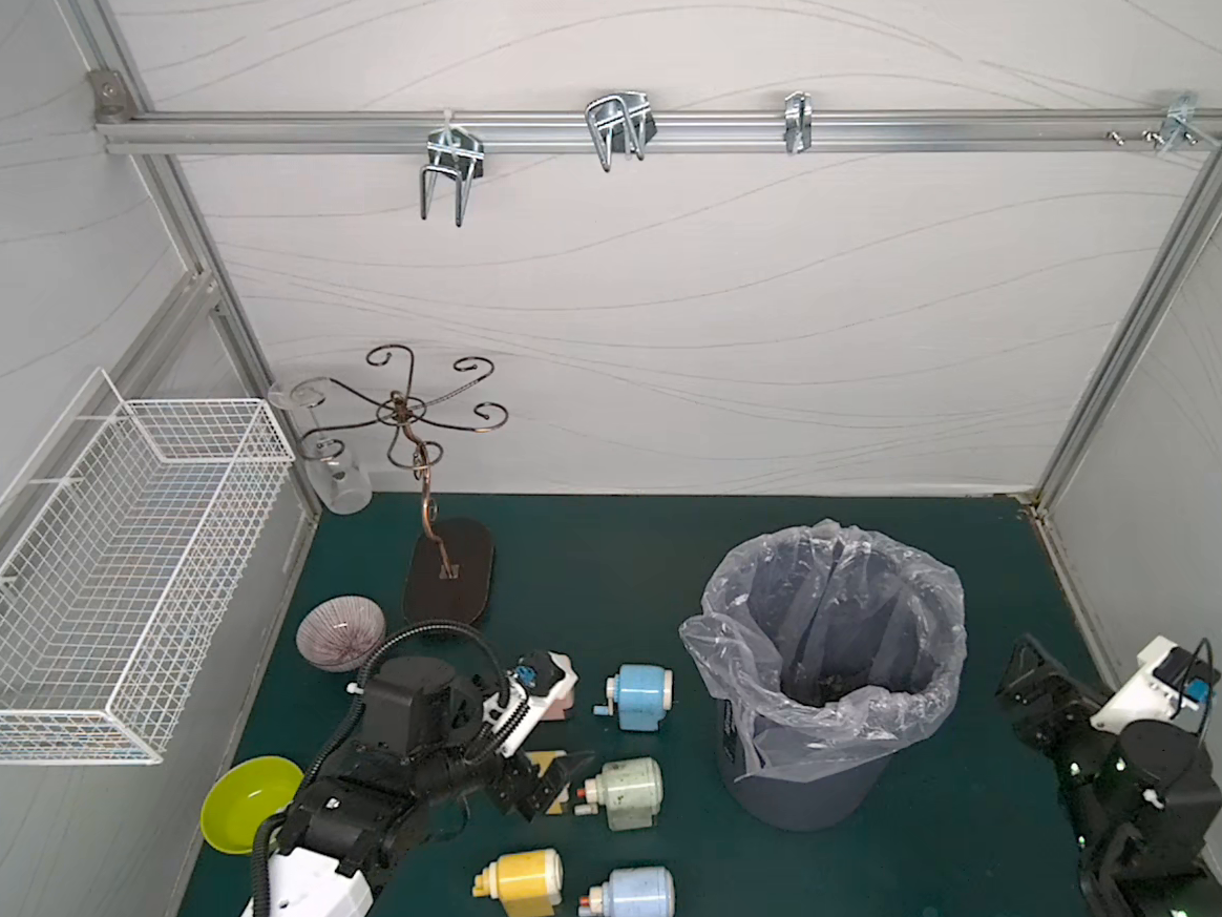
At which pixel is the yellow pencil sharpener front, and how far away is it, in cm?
(528, 884), 78.1 cm
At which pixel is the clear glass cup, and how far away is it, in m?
(341, 483), 1.019 m
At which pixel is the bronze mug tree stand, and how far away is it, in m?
(448, 569), 1.114 m
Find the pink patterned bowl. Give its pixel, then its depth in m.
(336, 624), 1.043 m
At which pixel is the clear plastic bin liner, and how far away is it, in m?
(826, 642), 0.878 m
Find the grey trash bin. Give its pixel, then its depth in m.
(818, 800), 0.898 m
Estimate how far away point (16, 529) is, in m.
0.656
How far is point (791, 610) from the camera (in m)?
0.857
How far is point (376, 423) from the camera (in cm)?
87.2
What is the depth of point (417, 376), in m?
0.933
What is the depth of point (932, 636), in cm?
75.8
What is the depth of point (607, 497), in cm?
128.8
